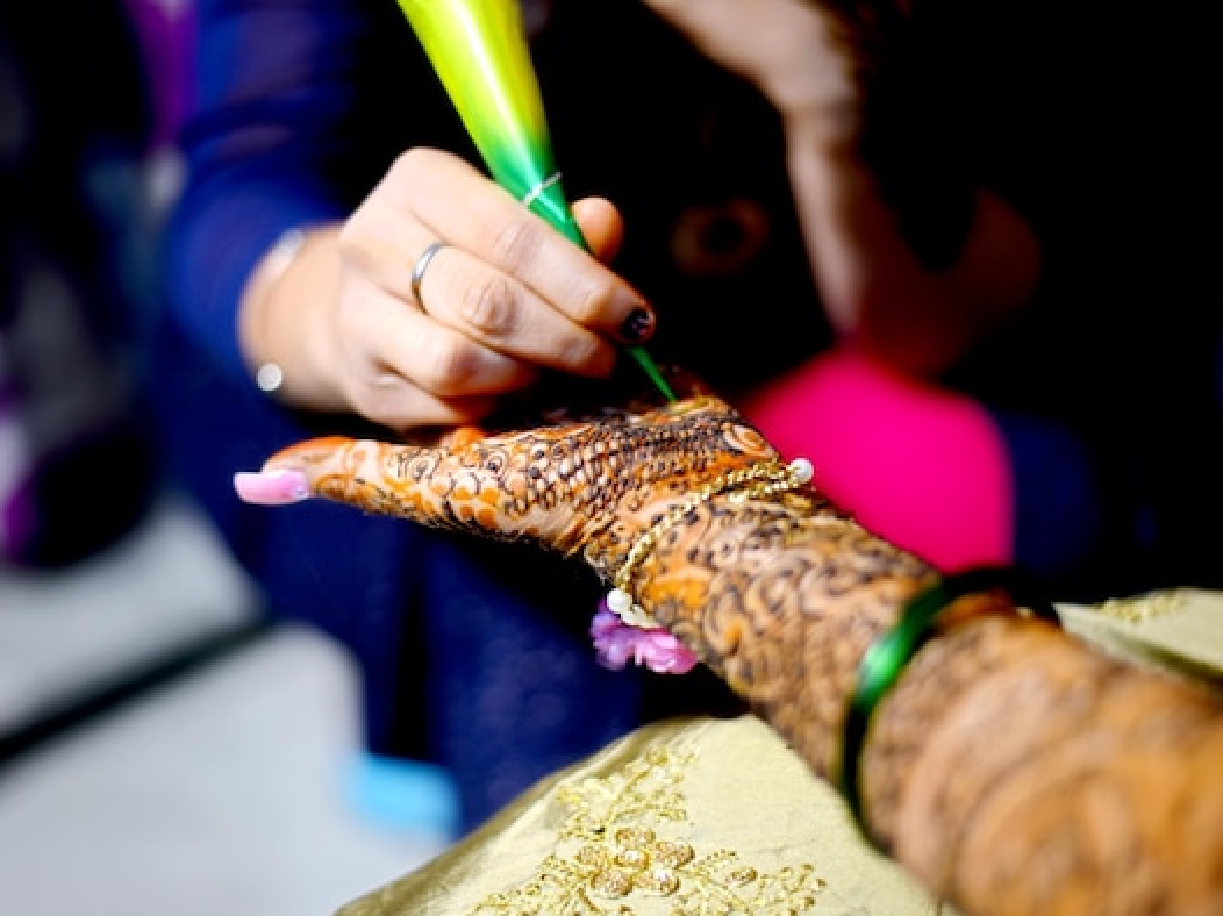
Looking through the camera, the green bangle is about 34.2 centimeters away.
